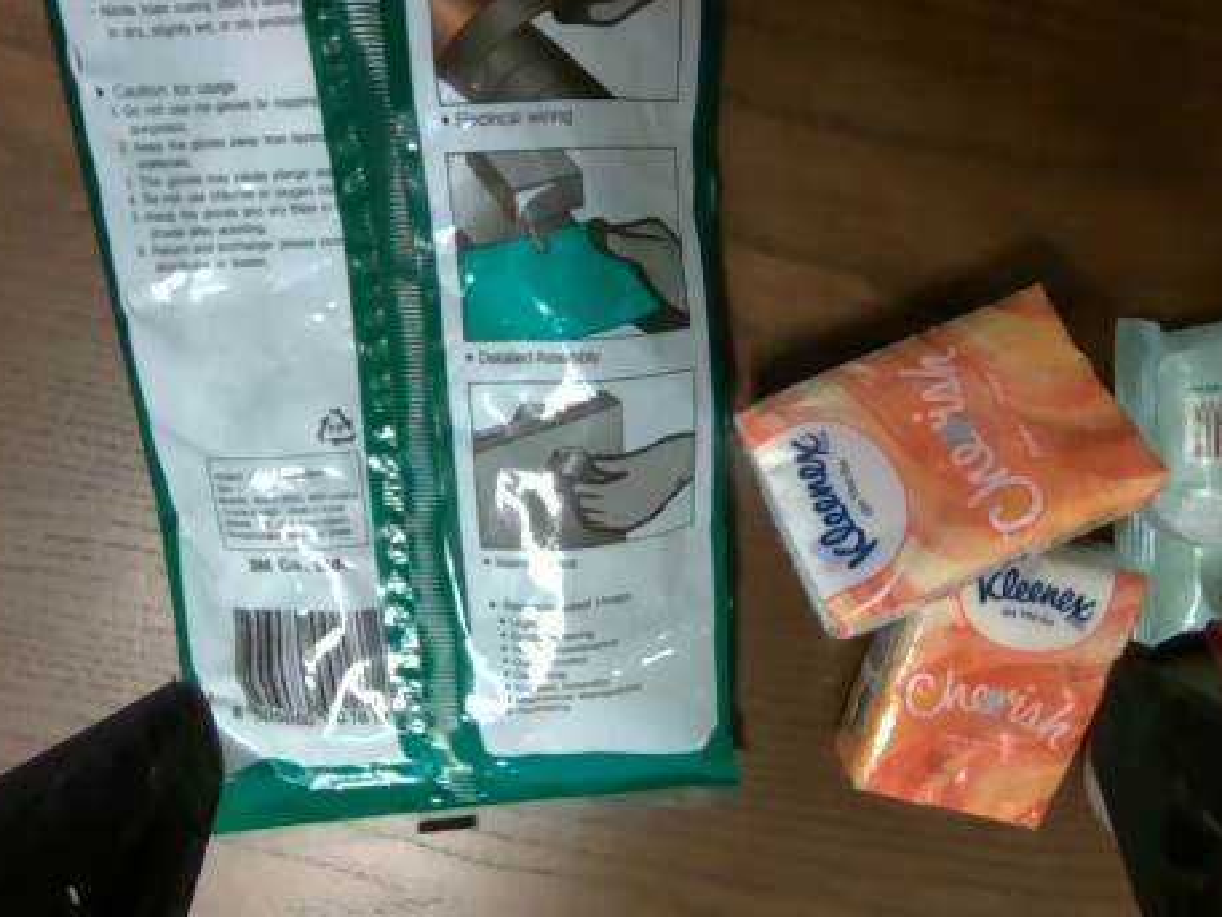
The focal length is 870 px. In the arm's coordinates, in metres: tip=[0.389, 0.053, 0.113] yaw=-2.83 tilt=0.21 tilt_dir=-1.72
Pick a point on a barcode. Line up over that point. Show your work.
Barcode: pixel (311, 650)
Spot straight below the gripper: (598, 478)
Error right in the picture ≈ -0.069 m
Error up in the picture ≈ -0.044 m
Picture right, in the arm's axes = (cos(yaw), sin(yaw)) = (cos(-2.83), sin(-2.83)) = (-0.952, -0.307)
Picture up, in the arm's axes = (-sin(yaw), cos(yaw)) = (0.307, -0.952)
Move = error right * picture right + error up * picture up = -0.069 * (-0.952, -0.307) + (-0.044) * (0.307, -0.952) = (0.052, 0.063) m
Goal = tip + move = (0.389, 0.053) + (0.052, 0.063) = (0.441, 0.116) m
Distance to move = sqrt(0.052^2 + 0.063^2) = 0.082 m
Already lined up (within 0.02 m)? 0.082 >= 0.02, so no
